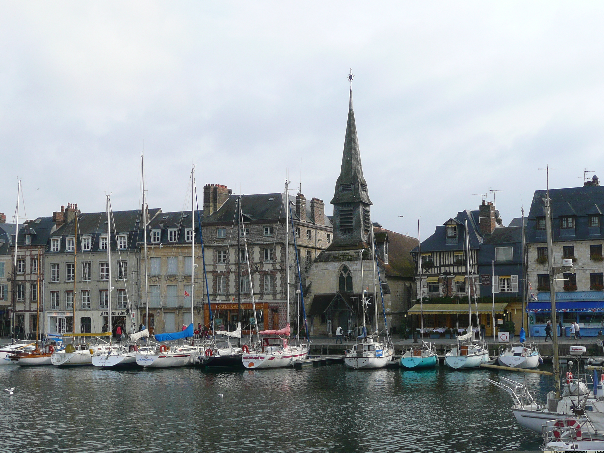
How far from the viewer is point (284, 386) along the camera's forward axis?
34188 mm

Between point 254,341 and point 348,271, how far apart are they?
879 centimetres

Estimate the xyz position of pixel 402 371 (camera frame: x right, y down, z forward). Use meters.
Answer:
(5.66, 8.15, 39.72)

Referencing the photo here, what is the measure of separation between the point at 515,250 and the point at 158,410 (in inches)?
1281

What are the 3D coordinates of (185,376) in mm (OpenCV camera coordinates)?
(-6345, 8184, 38721)

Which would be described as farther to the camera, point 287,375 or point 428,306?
point 428,306

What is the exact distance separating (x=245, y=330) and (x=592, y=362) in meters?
27.0

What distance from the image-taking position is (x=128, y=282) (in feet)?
197

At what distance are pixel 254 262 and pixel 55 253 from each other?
749 inches

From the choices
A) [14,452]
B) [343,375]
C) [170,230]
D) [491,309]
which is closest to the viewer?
[14,452]

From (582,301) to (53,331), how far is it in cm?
4368

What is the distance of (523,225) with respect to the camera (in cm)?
4634

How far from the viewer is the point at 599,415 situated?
66.4 feet

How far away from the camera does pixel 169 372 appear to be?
4078cm

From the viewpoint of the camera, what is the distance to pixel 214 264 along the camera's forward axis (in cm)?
5772

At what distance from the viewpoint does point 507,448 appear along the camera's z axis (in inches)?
821

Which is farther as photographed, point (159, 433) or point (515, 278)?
point (515, 278)

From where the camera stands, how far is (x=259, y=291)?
5666 centimetres

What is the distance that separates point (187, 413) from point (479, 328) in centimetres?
2263

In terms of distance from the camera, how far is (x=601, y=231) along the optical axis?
160 ft

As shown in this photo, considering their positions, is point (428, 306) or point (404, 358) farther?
point (428, 306)

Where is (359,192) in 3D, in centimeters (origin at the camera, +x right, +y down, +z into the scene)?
(443, -266, 5487)

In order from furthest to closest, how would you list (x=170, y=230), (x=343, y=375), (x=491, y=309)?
1. (x=170, y=230)
2. (x=491, y=309)
3. (x=343, y=375)
